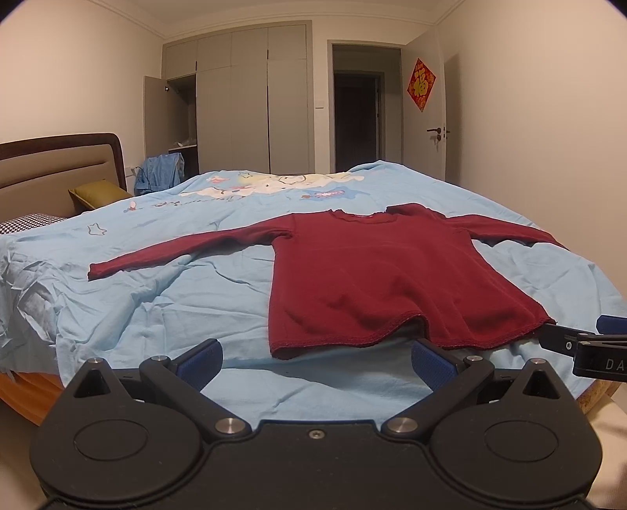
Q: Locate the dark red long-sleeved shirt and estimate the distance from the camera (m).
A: (x=376, y=275), 0.4 m
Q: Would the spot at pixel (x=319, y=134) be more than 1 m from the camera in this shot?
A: Yes
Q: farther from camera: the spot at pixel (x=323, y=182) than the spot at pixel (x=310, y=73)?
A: No
